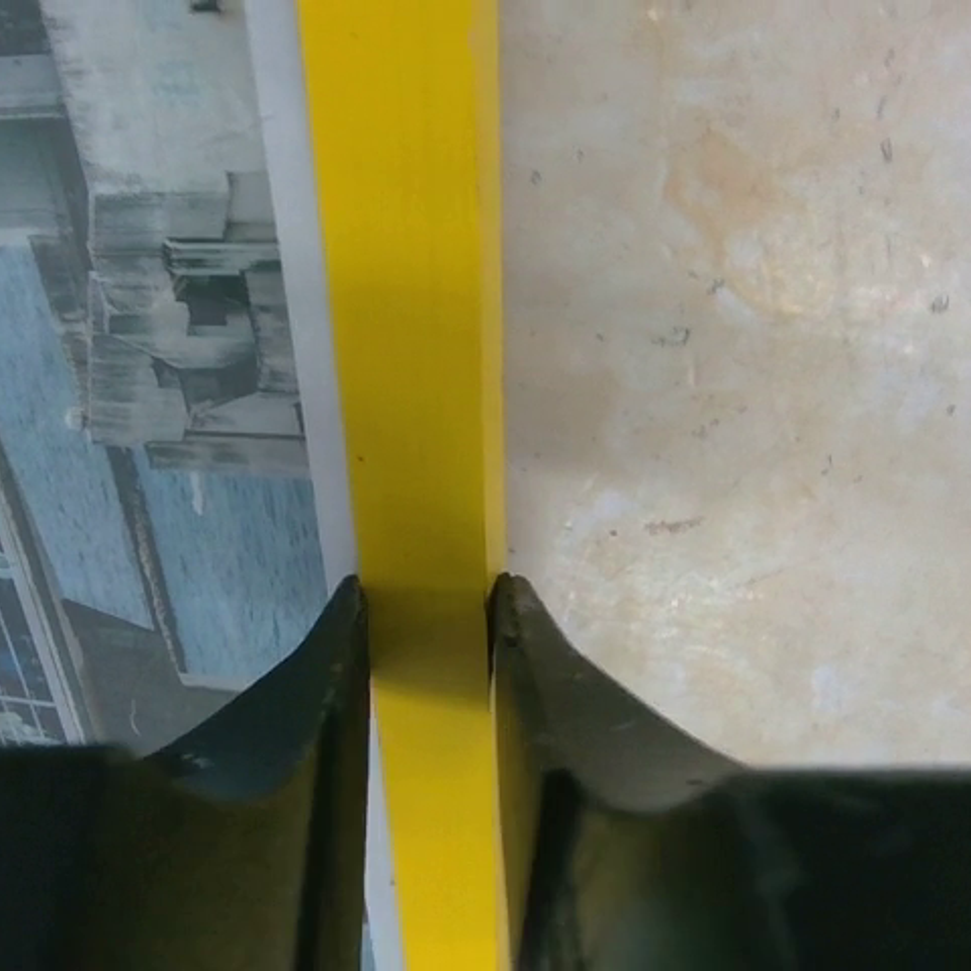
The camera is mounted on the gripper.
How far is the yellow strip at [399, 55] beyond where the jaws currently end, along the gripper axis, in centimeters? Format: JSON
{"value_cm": 2.5}
